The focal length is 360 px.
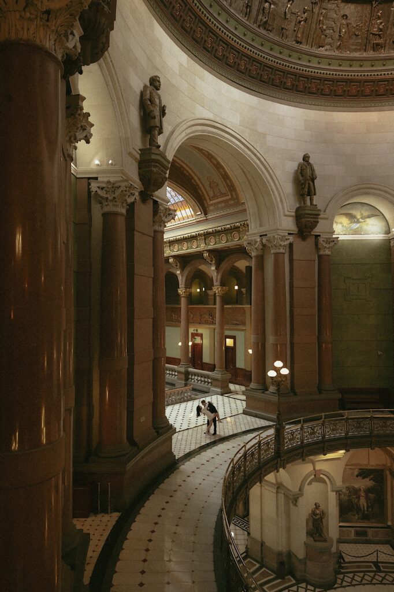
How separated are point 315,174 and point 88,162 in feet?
25.4

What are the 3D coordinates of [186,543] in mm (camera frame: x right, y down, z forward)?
(-152, 3723, 5484)

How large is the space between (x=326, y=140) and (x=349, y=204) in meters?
2.47

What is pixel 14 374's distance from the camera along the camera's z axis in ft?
9.21

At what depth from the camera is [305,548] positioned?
10672mm

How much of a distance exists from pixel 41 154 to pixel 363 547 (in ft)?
48.8

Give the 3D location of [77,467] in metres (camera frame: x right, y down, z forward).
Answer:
(-2.09, 3.01, 6.38)

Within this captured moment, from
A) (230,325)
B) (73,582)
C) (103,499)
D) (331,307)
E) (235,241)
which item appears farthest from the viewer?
(230,325)

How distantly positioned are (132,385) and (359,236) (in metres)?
10.2

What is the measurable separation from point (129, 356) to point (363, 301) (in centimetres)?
952

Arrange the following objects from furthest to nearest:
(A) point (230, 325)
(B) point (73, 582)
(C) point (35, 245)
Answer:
1. (A) point (230, 325)
2. (B) point (73, 582)
3. (C) point (35, 245)

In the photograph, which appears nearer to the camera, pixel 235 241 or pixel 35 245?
pixel 35 245

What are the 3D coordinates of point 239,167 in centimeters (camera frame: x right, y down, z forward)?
(139, -420, 1190)

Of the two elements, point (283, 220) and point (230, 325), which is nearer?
point (283, 220)

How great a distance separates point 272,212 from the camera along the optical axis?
1188cm

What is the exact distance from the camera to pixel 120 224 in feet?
22.5

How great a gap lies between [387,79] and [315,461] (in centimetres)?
1238

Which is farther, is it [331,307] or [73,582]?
[331,307]

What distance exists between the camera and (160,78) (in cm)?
821

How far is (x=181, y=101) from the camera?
8992mm

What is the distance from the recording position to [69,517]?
416 cm

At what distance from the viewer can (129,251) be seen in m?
7.27

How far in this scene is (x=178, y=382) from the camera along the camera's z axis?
728 inches
